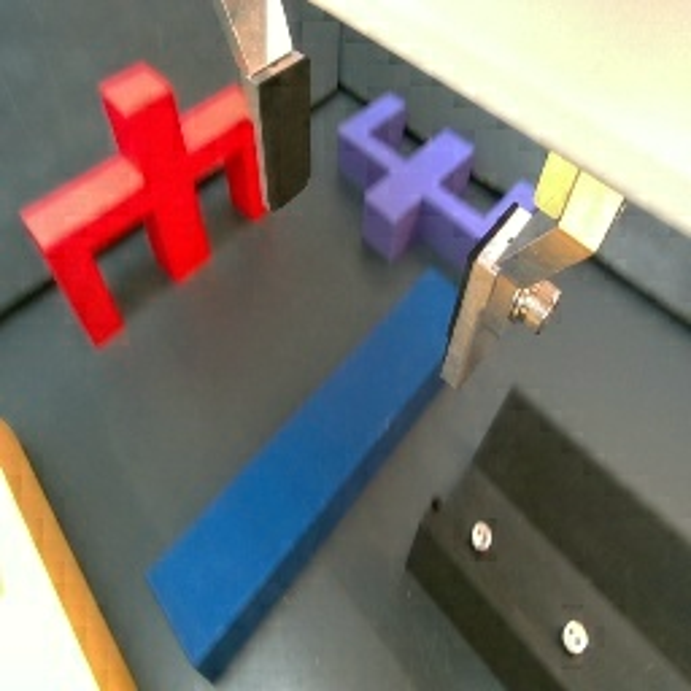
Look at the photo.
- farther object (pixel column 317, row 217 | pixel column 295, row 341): Pixel column 317, row 217.
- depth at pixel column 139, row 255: 0.321 meters.
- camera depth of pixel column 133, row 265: 0.316 meters.
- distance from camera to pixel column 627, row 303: 0.304 meters.
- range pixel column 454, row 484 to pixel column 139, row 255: 0.258 meters.
